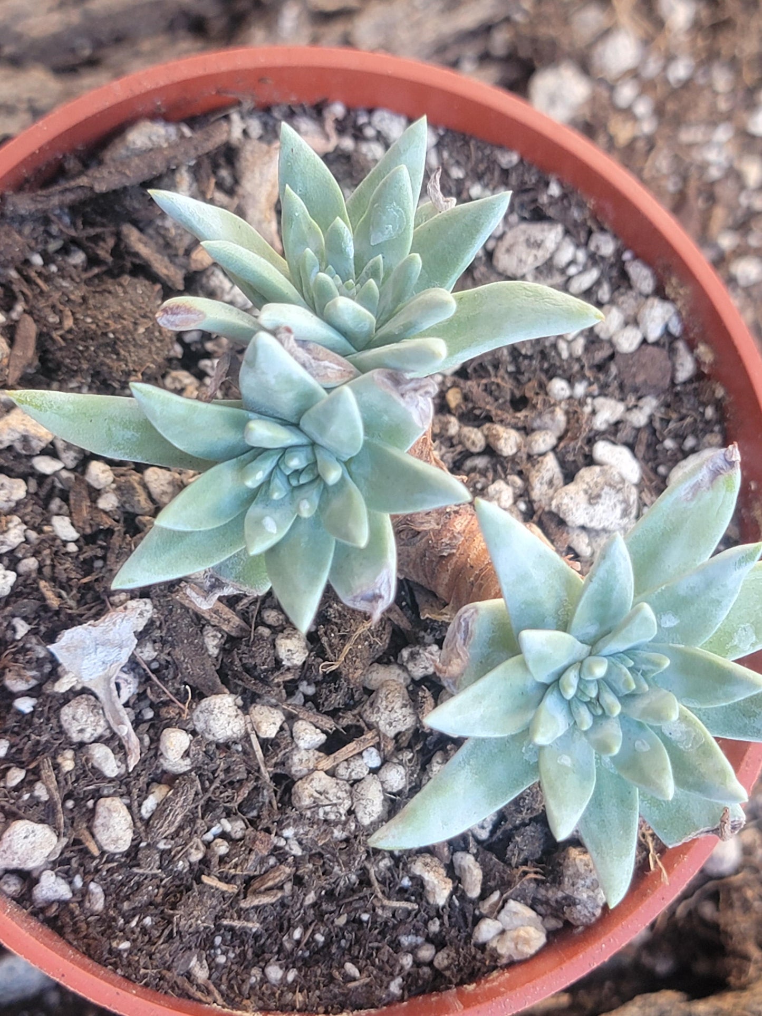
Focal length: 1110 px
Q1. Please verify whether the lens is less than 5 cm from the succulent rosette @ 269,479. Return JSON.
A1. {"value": false}

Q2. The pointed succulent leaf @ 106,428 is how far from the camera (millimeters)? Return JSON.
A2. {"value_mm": 125}

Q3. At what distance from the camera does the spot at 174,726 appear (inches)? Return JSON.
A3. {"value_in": 6.1}

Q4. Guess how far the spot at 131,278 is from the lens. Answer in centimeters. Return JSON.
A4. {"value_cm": 16.9}

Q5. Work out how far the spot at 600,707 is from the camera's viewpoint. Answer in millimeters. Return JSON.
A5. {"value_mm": 123}

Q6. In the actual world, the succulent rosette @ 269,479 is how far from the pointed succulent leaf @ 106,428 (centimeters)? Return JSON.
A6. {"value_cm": 2.0}

